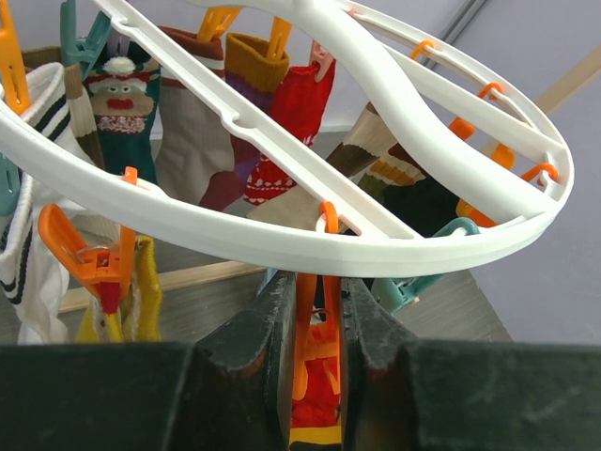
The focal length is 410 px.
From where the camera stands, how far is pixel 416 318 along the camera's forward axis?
2.494 ft

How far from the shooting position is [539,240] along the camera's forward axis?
2.521 feet

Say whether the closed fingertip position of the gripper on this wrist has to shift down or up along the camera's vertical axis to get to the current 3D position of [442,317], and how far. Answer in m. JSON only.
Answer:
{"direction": "down", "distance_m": 0.163}

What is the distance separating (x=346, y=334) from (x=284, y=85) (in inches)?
13.79

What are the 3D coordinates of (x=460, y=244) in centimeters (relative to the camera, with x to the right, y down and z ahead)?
(5.4, 0.6, 13.3)

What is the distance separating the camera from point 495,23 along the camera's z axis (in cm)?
77.0

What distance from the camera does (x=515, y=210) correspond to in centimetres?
16.6

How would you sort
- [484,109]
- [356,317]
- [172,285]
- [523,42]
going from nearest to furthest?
[356,317], [484,109], [172,285], [523,42]

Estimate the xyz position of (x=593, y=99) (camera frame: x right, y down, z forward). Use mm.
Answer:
(496, -214, 656)

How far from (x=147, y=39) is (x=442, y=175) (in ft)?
0.517

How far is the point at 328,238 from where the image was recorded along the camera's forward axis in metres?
0.116

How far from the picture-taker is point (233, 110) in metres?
0.169

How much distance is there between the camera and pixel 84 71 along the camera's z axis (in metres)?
0.296

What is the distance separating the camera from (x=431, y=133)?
184 millimetres

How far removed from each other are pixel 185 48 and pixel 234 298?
14.79 inches

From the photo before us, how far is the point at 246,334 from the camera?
0.085 meters

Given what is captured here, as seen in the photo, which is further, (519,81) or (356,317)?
(519,81)

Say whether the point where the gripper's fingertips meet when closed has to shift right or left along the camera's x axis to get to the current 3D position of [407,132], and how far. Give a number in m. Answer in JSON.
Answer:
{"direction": "right", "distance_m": 0.045}

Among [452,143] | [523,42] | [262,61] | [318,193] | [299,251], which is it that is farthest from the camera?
[523,42]

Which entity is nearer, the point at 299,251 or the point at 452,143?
the point at 299,251

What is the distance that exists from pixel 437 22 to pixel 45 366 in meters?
0.924

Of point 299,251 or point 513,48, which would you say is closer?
point 299,251

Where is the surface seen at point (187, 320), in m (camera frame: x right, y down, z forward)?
(-0.161, 0.136, 0.587)

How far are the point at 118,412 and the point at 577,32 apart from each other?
0.862 m

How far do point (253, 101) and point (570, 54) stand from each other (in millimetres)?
594

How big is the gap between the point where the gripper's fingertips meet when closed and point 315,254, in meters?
0.033

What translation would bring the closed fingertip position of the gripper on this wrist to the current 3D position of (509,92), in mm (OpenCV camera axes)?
(140, -111, 125)
